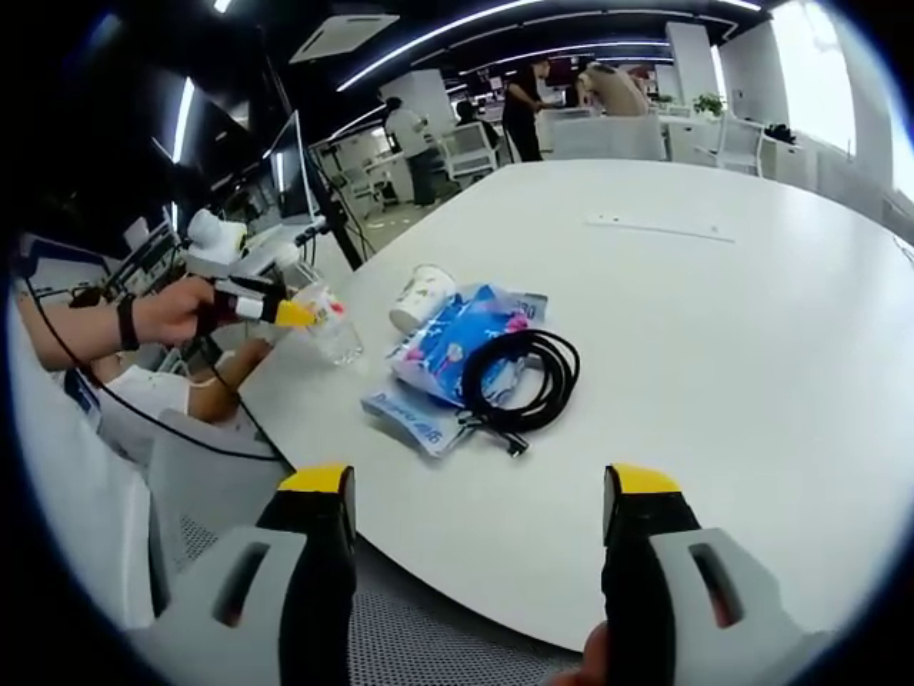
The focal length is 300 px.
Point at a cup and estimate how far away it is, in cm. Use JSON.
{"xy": [430, 286], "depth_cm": 37.3}
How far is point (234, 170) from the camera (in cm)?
322.9
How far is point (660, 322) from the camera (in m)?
0.29
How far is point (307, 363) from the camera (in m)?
0.43
